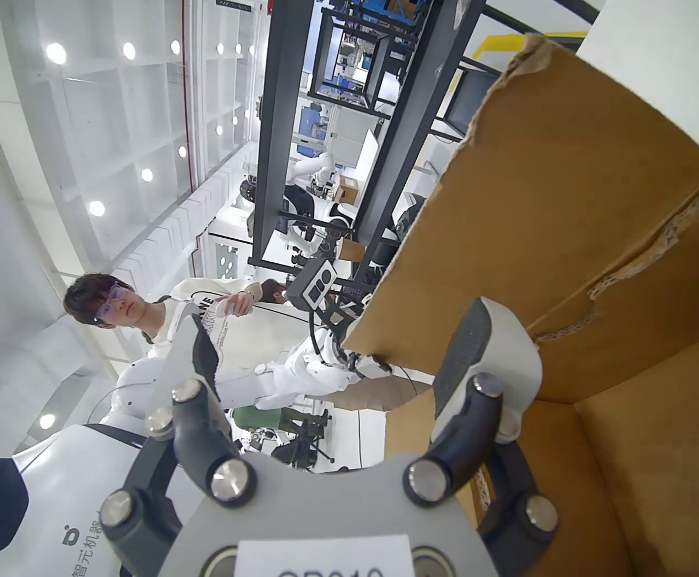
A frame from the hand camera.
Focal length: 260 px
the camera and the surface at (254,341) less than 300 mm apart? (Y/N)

N

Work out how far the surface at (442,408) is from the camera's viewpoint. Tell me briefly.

About 82 mm.

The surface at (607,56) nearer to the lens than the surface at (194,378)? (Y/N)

N

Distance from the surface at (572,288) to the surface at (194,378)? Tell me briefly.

It comes to 218 mm.

